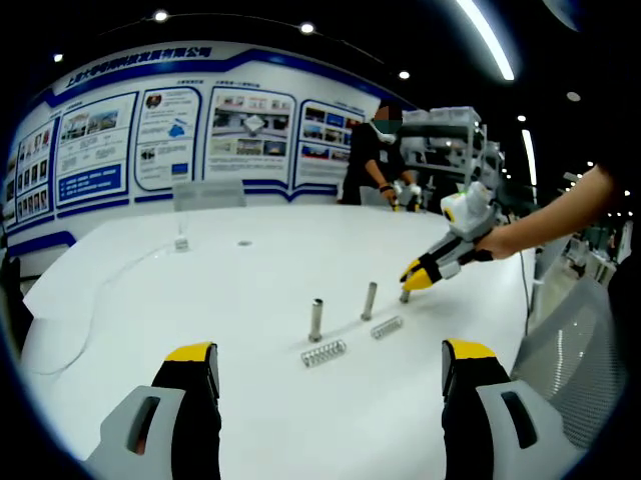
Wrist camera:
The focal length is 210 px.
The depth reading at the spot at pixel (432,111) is two hundred centimetres.
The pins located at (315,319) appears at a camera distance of twenty-three centimetres.
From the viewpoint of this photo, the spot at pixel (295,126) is two hundred ten centimetres away.
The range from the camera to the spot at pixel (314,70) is one hundred ninety-three centimetres.
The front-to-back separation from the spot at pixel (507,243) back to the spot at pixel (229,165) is one hundred sixty-five centimetres.
